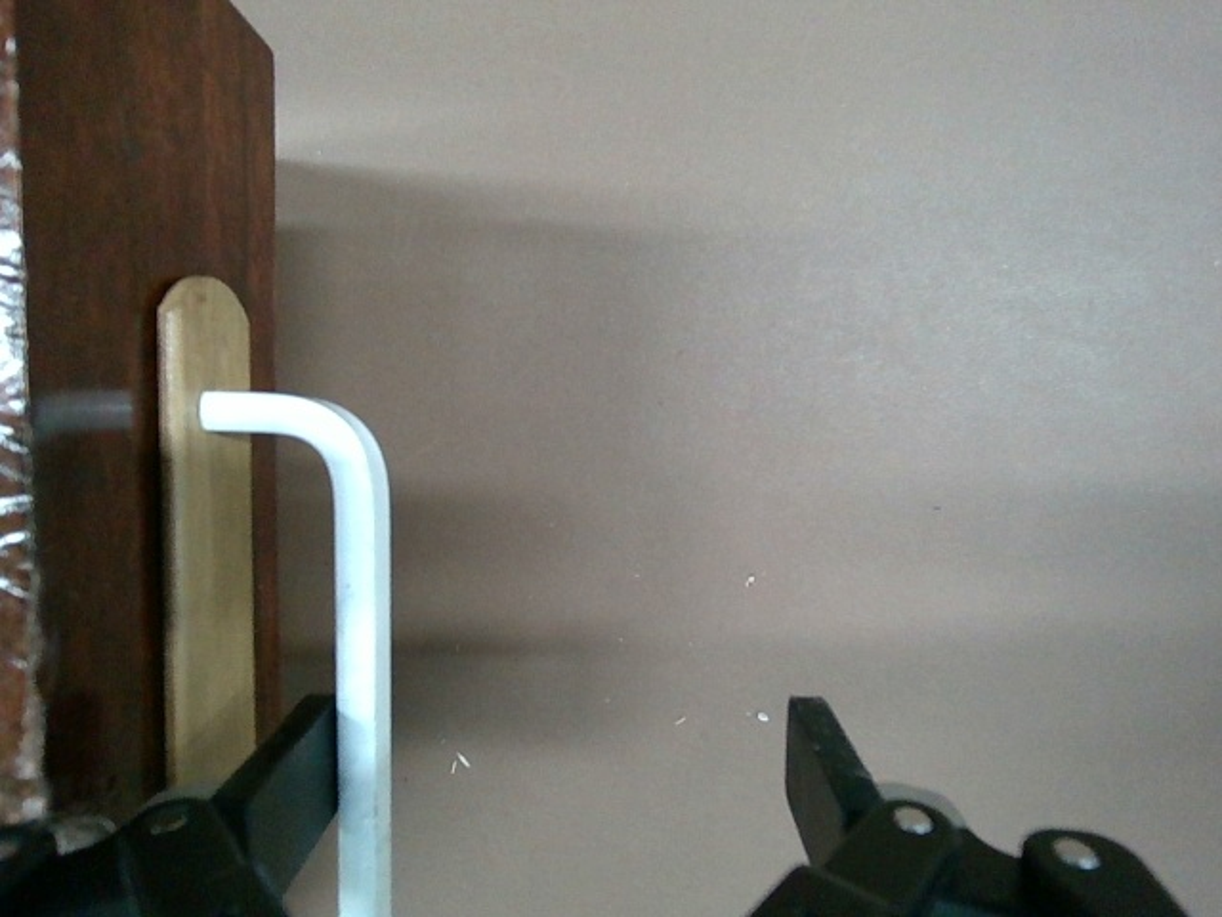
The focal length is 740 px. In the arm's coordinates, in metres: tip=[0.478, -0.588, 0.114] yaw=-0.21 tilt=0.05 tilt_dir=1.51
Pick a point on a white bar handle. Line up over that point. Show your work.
White bar handle: at (337, 434)
Going straight down, the gripper lands at: (594, 612)
Gap right in the image ≈ -0.040 m
Gap up in the image ≈ 0.070 m
Image right, in the arm's axes = (cos(yaw), sin(yaw)) = (cos(-0.21), sin(-0.21)) = (0.978, -0.208)
Image up, in the arm's axes = (-sin(yaw), cos(yaw)) = (0.208, 0.978)
Move = gap right * image right + gap up * image up = -0.040 * (0.978, -0.208) + 0.070 * (0.208, 0.978) = (-0.025, 0.077) m
Target = tip + move = (0.478, -0.588) + (-0.025, 0.077) = (0.453, -0.511) m
Distance to move = sqrt((-0.025)^2 + 0.077^2) = 0.081 m
Lined up before moving (within 0.02 m)? 0.081 >= 0.02, so no
